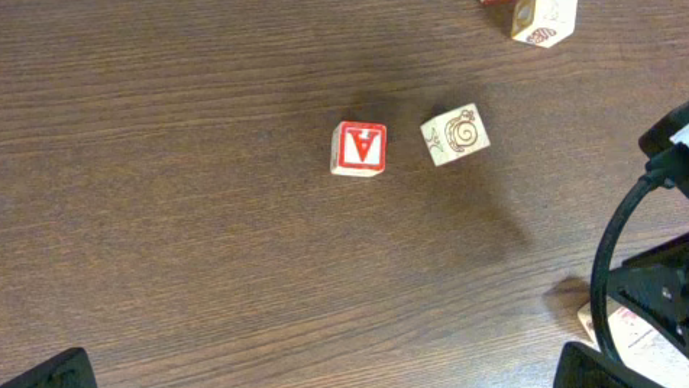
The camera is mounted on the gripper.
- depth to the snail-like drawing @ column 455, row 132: 30.8 cm
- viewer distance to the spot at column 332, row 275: 31.5 cm
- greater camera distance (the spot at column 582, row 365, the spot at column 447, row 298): The spot at column 447, row 298
